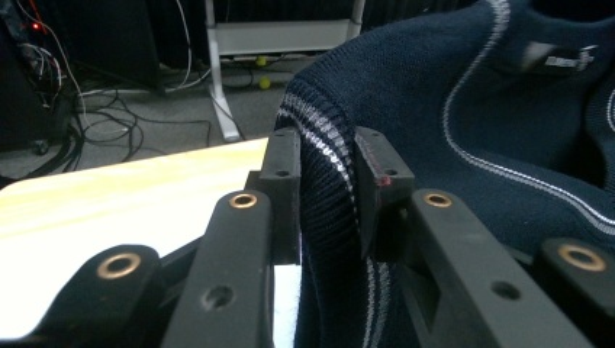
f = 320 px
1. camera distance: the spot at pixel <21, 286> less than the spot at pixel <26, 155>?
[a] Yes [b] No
a
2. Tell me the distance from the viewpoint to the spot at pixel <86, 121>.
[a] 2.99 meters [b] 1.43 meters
b
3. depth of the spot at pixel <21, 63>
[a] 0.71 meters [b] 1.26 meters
b
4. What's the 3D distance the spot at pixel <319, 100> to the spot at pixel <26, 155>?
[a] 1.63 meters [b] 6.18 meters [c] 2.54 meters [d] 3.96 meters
a
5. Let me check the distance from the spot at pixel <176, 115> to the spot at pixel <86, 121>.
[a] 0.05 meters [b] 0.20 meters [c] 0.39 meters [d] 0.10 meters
c
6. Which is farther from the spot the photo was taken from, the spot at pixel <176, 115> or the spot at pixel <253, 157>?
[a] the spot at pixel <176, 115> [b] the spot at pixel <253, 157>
a
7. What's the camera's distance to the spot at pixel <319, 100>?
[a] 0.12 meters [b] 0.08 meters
a
